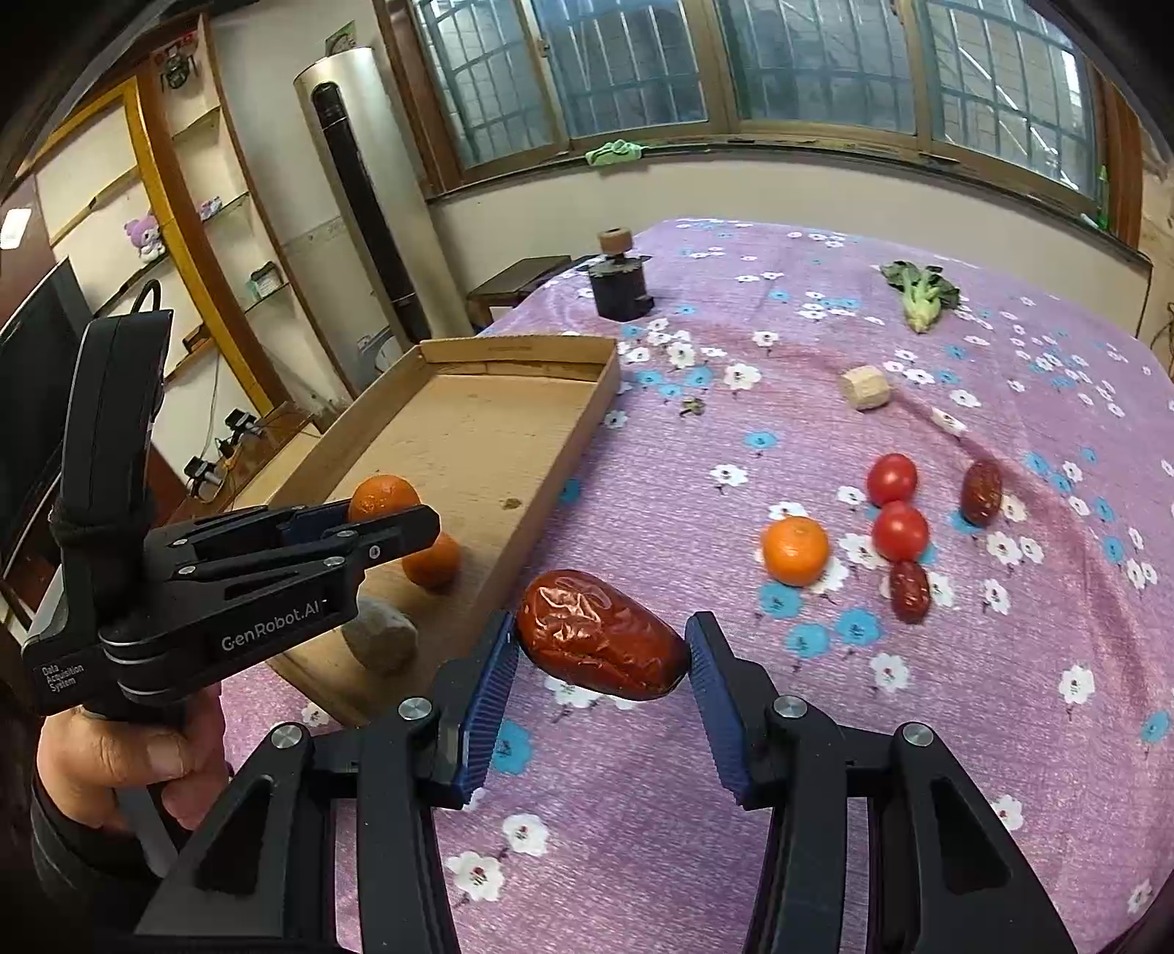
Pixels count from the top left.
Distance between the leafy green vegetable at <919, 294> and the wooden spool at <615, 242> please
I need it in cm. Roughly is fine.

32 centimetres

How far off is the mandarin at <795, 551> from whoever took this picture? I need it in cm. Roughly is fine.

19 centimetres

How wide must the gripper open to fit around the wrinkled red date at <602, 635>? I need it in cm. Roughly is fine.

3 centimetres

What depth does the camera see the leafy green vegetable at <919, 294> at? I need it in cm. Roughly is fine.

34 centimetres

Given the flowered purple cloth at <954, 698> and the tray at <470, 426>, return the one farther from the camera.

the tray

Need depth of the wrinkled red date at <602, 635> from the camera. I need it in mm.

108 millimetres

